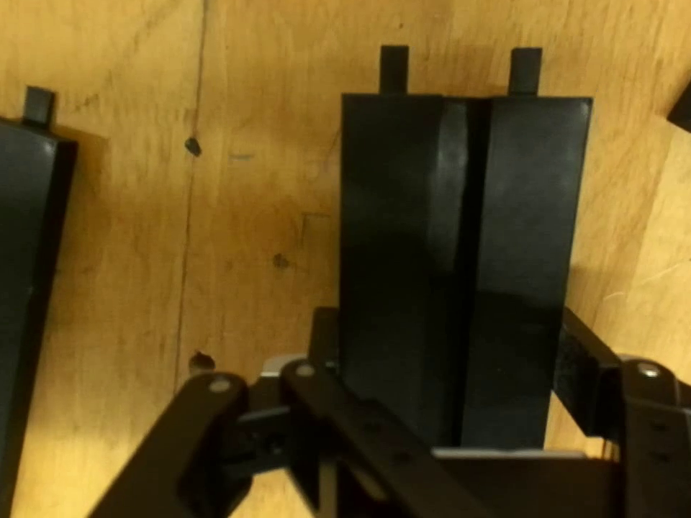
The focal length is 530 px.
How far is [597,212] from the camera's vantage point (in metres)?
0.175

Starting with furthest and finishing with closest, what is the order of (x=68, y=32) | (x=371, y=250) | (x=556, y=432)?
(x=556, y=432) → (x=68, y=32) → (x=371, y=250)

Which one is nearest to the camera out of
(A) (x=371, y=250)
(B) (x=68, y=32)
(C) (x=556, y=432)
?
(A) (x=371, y=250)

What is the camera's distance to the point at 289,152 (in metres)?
0.173

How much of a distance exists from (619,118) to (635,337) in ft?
0.248

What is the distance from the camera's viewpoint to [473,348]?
0.469 feet

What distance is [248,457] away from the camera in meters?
0.114

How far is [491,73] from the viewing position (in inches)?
6.56

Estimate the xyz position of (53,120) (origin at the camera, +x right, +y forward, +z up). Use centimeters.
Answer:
(-9.5, 17.2, 4.5)

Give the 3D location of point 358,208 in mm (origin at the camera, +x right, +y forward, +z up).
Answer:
(3, 133, 13)

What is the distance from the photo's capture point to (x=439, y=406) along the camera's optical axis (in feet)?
0.505

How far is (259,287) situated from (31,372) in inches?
3.42

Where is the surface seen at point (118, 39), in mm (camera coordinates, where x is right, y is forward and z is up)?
(-71, 166, 69)

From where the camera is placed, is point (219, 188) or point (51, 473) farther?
point (51, 473)

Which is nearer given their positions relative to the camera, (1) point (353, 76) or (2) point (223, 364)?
(1) point (353, 76)

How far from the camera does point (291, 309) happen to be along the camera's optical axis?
0.185 meters

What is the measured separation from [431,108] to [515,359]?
0.233 ft

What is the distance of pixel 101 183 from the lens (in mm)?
176

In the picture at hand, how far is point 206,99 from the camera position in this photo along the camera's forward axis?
16.9 cm

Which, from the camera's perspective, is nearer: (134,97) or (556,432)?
(134,97)

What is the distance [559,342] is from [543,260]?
0.091 ft

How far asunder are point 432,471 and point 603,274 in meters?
0.126

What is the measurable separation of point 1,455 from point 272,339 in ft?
0.339
